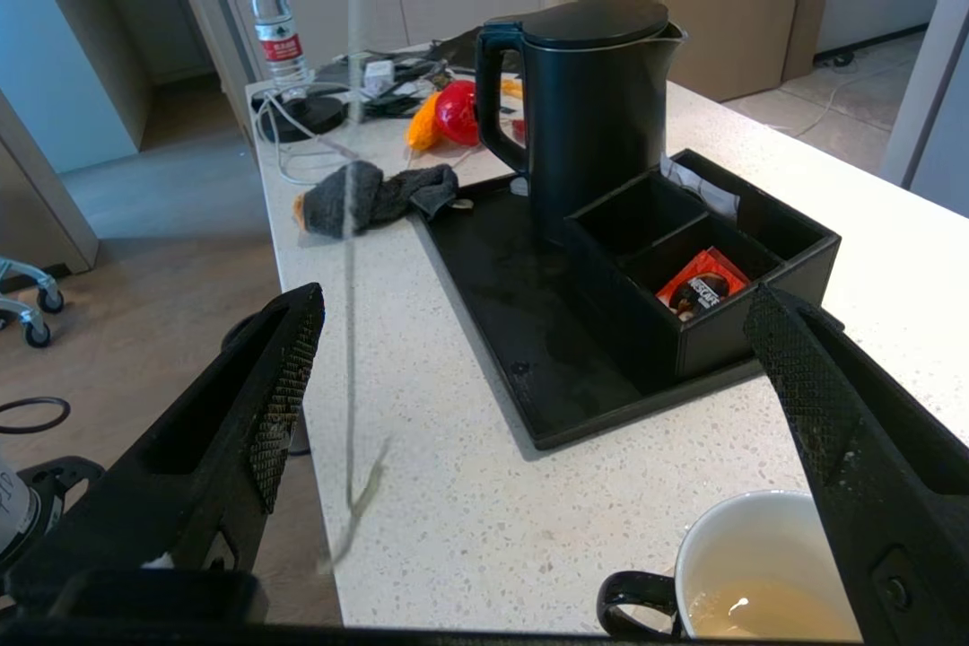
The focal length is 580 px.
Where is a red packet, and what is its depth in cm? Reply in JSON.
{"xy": [709, 281], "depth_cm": 41.1}
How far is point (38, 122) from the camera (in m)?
2.91
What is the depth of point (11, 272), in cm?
206.5
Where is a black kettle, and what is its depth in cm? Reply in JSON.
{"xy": [597, 46], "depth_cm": 43.4}
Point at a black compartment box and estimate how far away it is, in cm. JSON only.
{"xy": [645, 227], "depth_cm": 50.0}
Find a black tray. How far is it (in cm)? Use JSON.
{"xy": [577, 396], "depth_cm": 41.2}
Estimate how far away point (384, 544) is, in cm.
34.9
